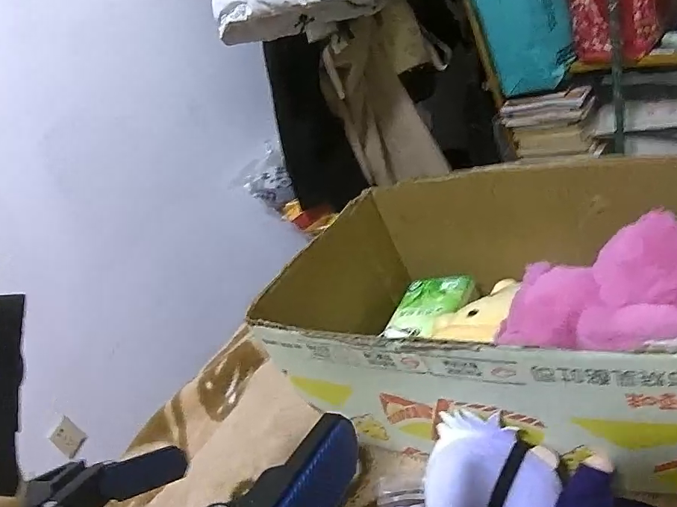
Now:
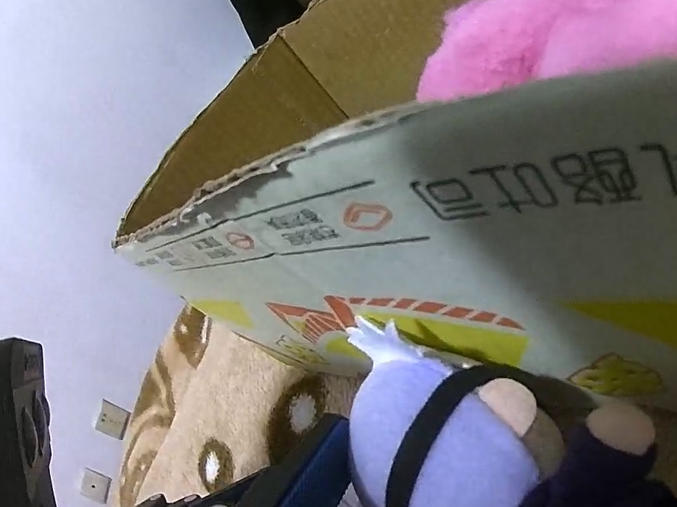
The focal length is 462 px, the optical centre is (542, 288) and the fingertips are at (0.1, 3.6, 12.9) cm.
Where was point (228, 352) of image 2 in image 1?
[271, 416]
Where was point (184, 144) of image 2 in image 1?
[298, 264]
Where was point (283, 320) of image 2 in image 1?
[382, 406]
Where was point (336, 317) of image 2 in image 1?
[433, 410]
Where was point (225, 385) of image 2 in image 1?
[265, 440]
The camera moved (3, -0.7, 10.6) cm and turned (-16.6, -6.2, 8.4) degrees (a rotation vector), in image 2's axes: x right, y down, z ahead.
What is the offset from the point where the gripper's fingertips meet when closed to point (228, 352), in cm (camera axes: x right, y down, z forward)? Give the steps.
Match in image 1: (271, 416)
Lens distortion: too large to triangulate
Depth by eye ≈ 24.5 cm
Right of the camera ≈ -20.3 cm
Down from the camera ≈ 4.1 cm
From the fingertips = (right, down, depth) - fingertips = (-20.3, 4.1, 24.5) - (0.1, 3.6, 12.9) = (-20.4, 0.5, 11.6) cm
Is that point where the fingertips would close? no
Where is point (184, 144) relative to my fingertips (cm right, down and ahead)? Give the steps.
Match in image 1: (298, 264)
Lens distortion: too large to triangulate
Depth by eye ≈ 15.1 cm
Right of the camera ≈ -15.9 cm
Down from the camera ≈ -6.4 cm
From the fingertips = (right, down, depth) - fingertips = (-15.9, -6.4, 15.1) - (0.1, 3.6, 12.9) = (-16.0, -10.0, 2.2) cm
Is that point where the fingertips would close? no
